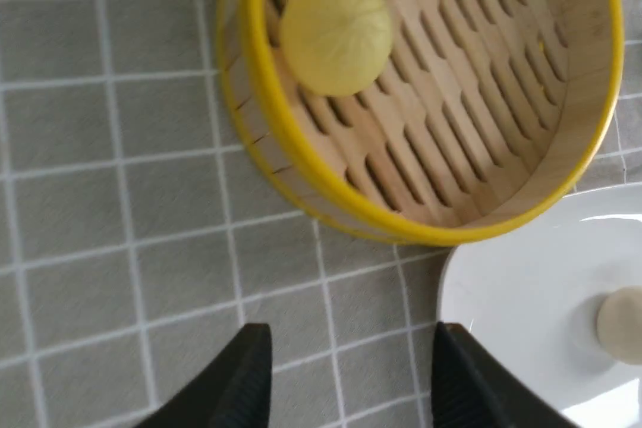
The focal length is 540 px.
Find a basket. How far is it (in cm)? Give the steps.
Location: (426, 161)
Edge pixels: (233, 123), (609, 123)
Apparent size = 609 - 233 = 376 px
Actual size ≈ 20.0 cm
Depth = focal length · actual size / apparent size = 540 · 20.0 / 376 = 28.7 cm
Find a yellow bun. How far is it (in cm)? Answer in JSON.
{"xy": [336, 31], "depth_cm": 24.0}
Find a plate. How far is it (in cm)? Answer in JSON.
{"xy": [529, 280], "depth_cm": 33.6}
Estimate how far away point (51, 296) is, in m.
0.237
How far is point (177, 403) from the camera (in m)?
0.081
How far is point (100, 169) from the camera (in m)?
0.246
